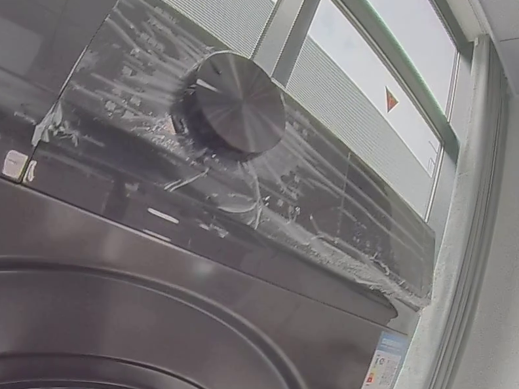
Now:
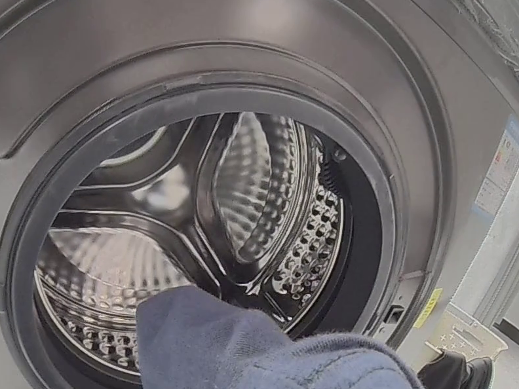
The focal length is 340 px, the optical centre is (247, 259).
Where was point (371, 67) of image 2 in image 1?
[191, 348]
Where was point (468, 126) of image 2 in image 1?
[325, 367]
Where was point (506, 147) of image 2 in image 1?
[379, 363]
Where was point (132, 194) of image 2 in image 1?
out of view
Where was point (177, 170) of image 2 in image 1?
hidden
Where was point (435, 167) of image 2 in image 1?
out of view
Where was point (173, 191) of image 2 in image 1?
out of view
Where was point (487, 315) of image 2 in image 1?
out of view
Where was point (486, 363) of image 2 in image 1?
out of view
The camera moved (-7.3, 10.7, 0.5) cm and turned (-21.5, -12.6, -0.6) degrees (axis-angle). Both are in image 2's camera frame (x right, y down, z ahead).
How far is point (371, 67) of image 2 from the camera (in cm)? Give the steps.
Match in image 1: (191, 348)
Lens distortion: too large to triangulate
Depth by eye: about 20.6 cm
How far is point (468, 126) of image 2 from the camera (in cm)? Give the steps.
Match in image 1: (325, 367)
Lens distortion: too large to triangulate
Depth by eye: about 25.8 cm
